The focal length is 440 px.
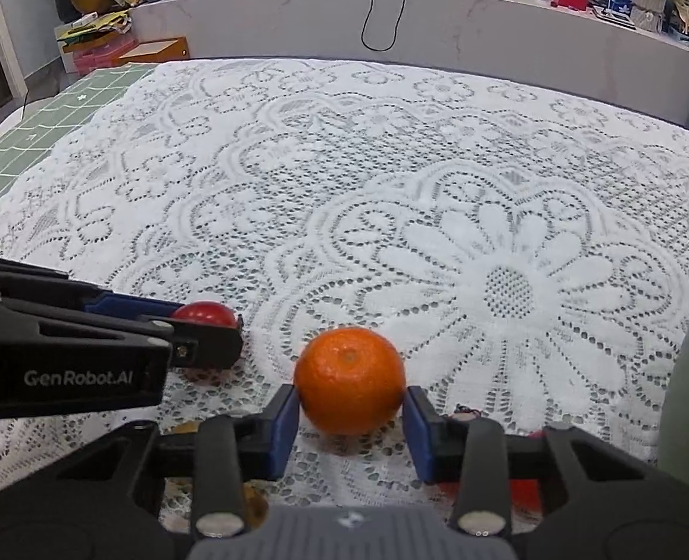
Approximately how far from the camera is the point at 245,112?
1.292 feet

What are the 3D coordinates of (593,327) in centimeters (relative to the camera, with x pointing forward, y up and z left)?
(20.8, -2.4, -13.1)

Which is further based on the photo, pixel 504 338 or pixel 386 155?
pixel 386 155

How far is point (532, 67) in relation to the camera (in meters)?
1.380

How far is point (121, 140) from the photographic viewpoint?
382 millimetres

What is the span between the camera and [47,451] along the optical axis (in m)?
0.172

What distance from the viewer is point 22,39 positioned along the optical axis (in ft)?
5.987

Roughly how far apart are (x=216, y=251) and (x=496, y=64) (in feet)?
5.016

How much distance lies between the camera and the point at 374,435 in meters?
0.179

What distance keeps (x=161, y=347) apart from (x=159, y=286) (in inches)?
5.54

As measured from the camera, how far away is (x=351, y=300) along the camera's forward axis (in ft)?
0.755

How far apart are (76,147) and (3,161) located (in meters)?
0.128

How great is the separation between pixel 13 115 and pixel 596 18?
2006mm

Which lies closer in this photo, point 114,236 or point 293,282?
point 293,282

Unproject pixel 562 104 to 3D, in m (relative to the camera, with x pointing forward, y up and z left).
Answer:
(0.392, 0.180, -0.221)

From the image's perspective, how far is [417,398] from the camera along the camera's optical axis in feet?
0.420

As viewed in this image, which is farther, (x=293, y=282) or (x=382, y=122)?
(x=382, y=122)

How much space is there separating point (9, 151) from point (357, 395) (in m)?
0.539

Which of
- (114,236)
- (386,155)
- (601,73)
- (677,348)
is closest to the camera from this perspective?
(677,348)

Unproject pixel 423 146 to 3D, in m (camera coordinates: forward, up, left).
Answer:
(0.333, 0.103, -0.061)

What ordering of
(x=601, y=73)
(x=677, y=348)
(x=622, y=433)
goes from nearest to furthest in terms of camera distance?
1. (x=622, y=433)
2. (x=677, y=348)
3. (x=601, y=73)

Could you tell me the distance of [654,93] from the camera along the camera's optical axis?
1.238 meters

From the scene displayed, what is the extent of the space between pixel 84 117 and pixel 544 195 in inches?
19.71
